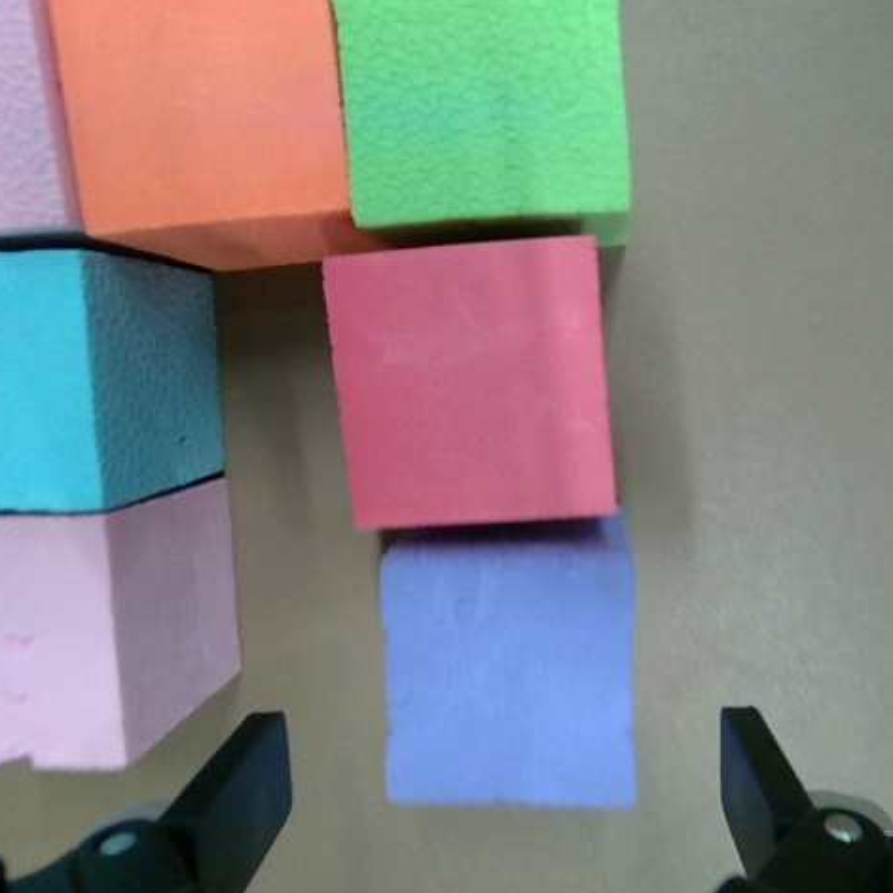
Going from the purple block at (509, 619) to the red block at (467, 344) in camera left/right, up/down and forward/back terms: 1 cm left, 6 cm up and 1 cm back.
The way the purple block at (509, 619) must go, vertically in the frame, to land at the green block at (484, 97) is up.
